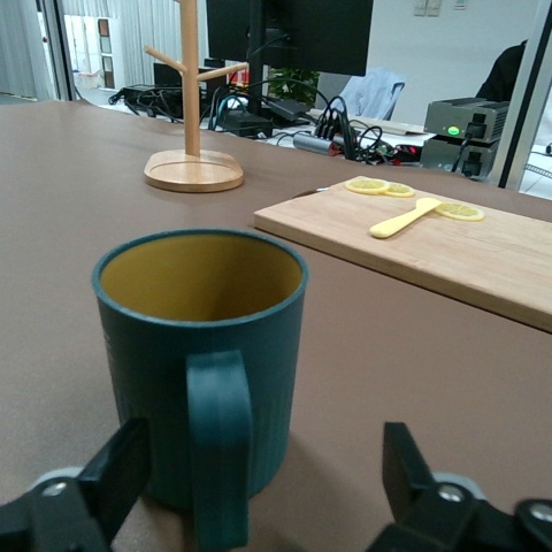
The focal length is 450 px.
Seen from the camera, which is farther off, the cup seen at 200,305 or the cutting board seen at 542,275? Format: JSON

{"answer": "cutting board"}

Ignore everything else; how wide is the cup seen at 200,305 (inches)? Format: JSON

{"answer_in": 2.8}

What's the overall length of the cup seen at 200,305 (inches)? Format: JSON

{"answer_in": 4.7}

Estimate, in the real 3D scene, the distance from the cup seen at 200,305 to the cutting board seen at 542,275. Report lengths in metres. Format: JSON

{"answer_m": 0.311}

